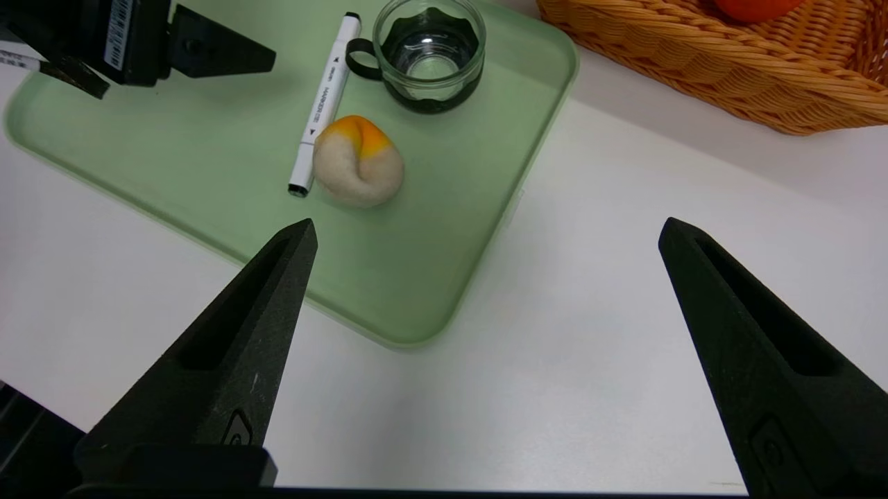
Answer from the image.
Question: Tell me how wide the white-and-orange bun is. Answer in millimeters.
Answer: 61 mm

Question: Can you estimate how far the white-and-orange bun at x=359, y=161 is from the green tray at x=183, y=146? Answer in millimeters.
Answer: 152 mm

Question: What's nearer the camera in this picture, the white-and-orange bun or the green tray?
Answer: the white-and-orange bun

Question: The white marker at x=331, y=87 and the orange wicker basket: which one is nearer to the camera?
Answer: the orange wicker basket

